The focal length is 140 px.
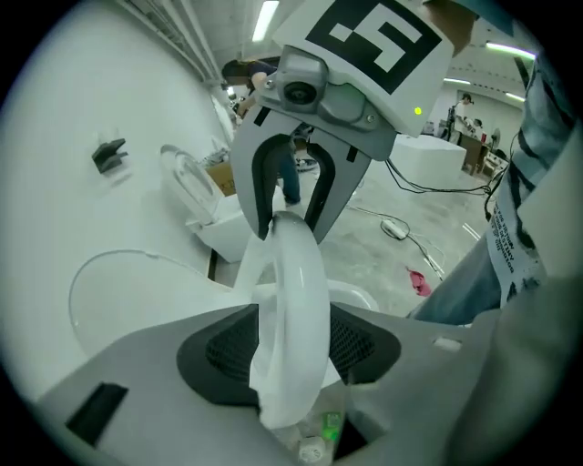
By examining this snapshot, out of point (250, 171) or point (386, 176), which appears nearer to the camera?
point (250, 171)

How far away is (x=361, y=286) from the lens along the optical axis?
77.8cm

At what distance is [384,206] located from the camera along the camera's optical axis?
1.205 meters

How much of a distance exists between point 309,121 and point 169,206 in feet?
3.581

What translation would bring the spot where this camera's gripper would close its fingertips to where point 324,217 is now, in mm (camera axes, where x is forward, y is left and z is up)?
(5, -21, 67)

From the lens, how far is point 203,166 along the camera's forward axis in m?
1.242

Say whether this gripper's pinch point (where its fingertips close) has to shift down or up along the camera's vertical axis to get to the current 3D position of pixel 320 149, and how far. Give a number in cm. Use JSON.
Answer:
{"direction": "up", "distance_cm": 11.7}

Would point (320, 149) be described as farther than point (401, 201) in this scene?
No

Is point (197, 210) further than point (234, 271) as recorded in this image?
No

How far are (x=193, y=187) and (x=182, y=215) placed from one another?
12.40 inches

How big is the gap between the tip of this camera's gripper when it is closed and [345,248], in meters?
0.977

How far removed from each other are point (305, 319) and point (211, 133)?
134.82 inches

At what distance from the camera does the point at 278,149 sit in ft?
0.361

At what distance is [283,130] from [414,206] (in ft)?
5.392

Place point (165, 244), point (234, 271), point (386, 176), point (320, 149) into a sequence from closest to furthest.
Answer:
point (320, 149)
point (165, 244)
point (234, 271)
point (386, 176)

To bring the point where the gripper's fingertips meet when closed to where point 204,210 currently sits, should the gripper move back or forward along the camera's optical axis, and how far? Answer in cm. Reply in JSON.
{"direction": "forward", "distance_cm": 62.4}

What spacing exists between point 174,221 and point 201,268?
1.303 feet

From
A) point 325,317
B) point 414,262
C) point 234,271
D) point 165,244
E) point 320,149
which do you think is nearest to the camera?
point 325,317

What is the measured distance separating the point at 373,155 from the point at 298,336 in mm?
128

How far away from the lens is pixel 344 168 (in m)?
0.094

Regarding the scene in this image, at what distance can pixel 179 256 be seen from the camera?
73.1 cm

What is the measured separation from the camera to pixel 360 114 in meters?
0.067

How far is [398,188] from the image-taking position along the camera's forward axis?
4.403ft

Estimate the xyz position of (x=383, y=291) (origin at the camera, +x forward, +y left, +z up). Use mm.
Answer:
(710, -558, -352)

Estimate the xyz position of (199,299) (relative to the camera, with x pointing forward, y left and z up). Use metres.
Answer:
(0.340, 0.269, -0.195)

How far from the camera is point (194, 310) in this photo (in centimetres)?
30.7

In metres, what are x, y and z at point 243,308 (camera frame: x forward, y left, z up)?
(0.091, 0.035, -0.055)
